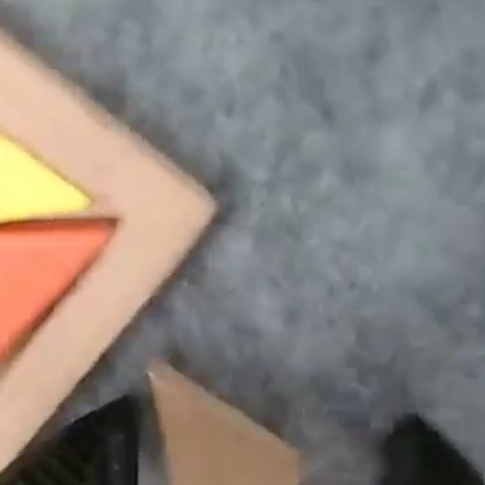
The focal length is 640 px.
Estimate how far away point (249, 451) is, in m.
0.11
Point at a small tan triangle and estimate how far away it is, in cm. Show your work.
Location: (231, 470)
Edge pixels: (168, 472), (295, 450)
Size in pixels = √((295 − 168)² + (472 − 450)²) = 129 px
Physical size ≈ 2.3 cm
Distance from the camera = focal length × physical size / size in pixels = 640 × 2.3 / 129 = 11.4 cm
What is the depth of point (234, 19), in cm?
9.0
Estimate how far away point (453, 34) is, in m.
0.09
